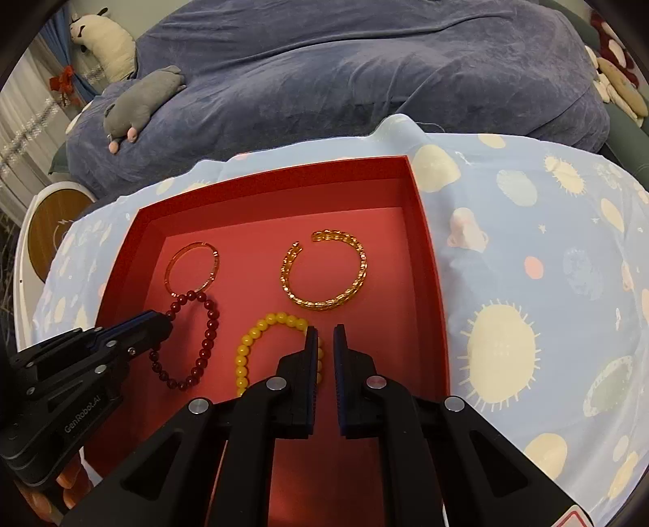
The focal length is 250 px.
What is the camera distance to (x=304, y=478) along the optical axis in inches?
4.36

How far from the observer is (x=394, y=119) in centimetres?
20.9

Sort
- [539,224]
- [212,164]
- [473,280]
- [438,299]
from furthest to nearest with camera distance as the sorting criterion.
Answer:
[212,164] → [539,224] → [473,280] → [438,299]

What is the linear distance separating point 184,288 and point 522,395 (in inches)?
10.41

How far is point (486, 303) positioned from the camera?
12.5 cm

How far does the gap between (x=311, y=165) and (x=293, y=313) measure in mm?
99

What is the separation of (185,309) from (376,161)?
0.181 m

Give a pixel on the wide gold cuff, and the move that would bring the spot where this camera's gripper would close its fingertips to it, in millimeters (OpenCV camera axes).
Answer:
(324,269), offset (-2, -39, 43)

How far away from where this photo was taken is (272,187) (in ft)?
0.568

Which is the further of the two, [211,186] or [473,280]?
[211,186]

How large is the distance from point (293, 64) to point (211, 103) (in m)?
0.274

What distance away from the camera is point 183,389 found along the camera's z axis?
0.485ft

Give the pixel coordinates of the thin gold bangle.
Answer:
(191, 267)

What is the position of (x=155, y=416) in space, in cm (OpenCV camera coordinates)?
(-13.5, 11.4, 14.2)

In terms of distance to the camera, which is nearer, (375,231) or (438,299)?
(438,299)

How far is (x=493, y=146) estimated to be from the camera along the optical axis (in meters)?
0.202

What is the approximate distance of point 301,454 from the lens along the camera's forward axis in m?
0.119

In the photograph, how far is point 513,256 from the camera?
148mm

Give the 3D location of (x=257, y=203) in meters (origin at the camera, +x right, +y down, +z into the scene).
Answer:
(-0.054, -0.054, 0.187)
